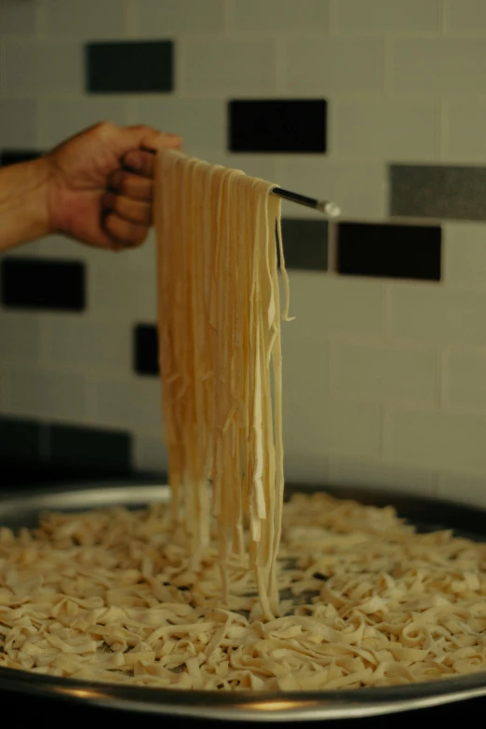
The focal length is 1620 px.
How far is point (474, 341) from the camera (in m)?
1.867
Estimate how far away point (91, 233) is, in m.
1.824
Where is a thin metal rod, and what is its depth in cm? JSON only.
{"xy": [308, 202], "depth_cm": 134.2}
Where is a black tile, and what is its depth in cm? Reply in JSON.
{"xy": [389, 250], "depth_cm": 189.3}
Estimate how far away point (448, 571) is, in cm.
162.7
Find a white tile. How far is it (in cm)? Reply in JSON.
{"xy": [381, 476], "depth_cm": 195.9}
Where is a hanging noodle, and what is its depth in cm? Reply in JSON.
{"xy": [222, 359], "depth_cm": 150.8}
